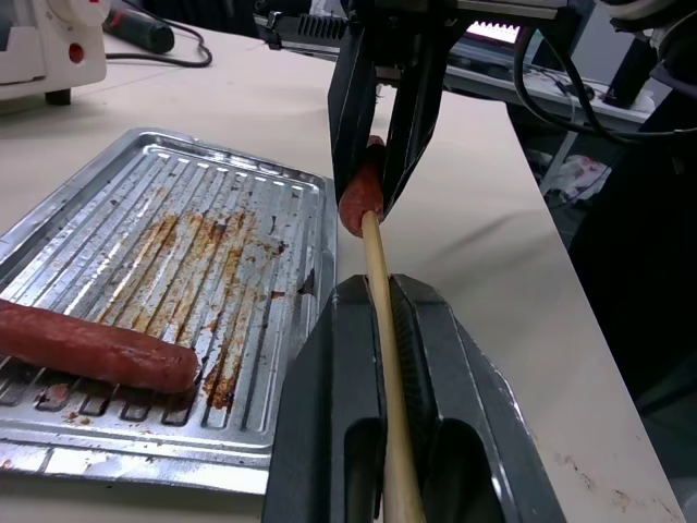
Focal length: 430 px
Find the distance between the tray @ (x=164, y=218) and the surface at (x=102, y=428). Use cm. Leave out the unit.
12.3
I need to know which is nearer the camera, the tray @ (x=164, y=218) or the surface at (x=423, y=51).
surface at (x=423, y=51)
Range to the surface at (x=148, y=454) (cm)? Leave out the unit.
12.5
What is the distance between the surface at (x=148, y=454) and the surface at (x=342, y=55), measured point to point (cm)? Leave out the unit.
15.0
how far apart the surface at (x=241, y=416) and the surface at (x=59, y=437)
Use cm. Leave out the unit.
5.3
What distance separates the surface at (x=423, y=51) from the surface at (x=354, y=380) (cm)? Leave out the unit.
13.3
